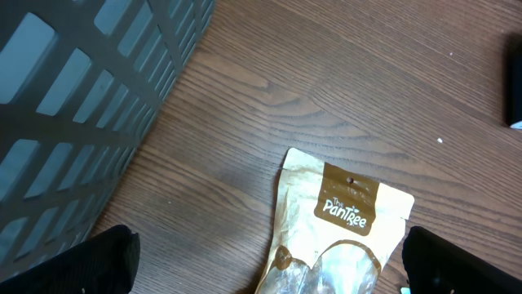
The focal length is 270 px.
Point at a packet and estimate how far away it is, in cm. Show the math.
Location: (343, 212)
Opposite edges: (274, 220), (389, 256)
Size in the image = sqrt((389 - 274)**2 + (256 - 220)**2) = 121 px
Actual size ~ 13.3 cm
Depth = focal length * actual size / size in the image = 270 * 13.3 / 121 = 29.7 cm
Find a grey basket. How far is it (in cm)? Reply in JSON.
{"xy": [95, 53], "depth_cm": 11.2}
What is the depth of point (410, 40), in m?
0.324
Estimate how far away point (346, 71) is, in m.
0.311
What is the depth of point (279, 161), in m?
0.294
